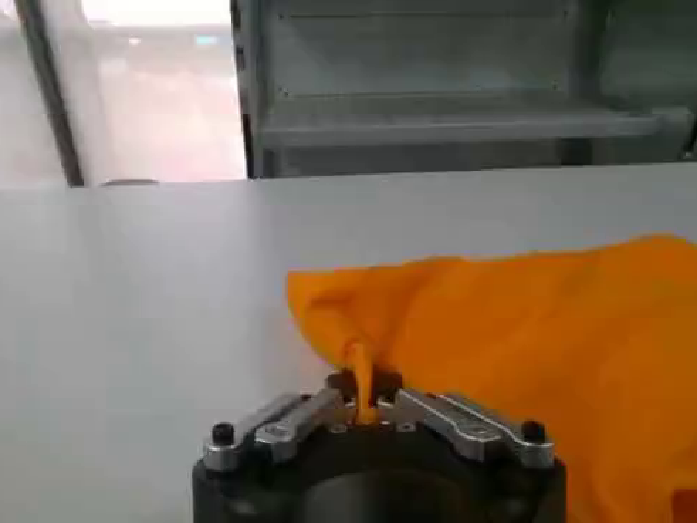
What's the z-distance of the spot at (269,117) from the camera, in cm? Answer: about 110.2 cm
If you measured straight from the spot at (117,209) to the spot at (291,114) with a ruler, what would you get, in cm? Answer: about 75.9 cm
depth of the spot at (253,53)
Report lengths in cm. Answer: about 85.4 cm
Can you measure the spot at (175,263) to the spot at (269,117), in cm? Answer: about 84.1 cm
